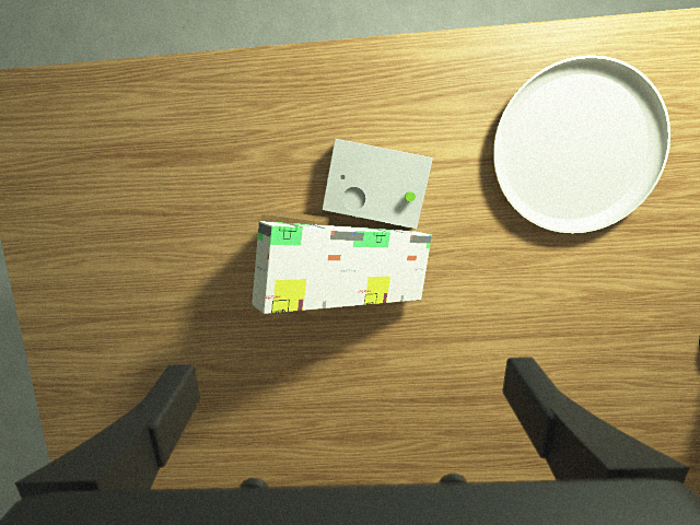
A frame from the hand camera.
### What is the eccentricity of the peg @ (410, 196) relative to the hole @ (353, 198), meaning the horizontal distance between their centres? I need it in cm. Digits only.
6.4

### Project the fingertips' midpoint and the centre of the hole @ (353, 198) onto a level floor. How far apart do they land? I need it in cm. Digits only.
5.1

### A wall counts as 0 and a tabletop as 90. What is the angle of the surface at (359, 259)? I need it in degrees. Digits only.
52

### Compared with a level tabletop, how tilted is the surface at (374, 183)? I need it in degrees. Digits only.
0

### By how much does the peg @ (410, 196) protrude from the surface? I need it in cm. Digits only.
1.2

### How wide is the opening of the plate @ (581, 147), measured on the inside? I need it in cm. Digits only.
18.9

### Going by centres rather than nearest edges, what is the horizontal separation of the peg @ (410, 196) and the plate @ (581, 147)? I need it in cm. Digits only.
20.1

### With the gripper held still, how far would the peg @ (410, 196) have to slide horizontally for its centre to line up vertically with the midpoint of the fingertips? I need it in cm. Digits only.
7.5

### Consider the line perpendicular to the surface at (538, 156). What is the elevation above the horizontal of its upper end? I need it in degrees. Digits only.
90

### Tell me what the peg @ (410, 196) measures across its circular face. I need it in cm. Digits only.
1.1

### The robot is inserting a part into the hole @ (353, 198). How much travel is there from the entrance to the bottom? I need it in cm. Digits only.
0.5

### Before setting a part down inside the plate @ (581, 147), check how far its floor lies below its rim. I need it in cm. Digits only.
1.3

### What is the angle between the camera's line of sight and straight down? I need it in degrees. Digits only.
10

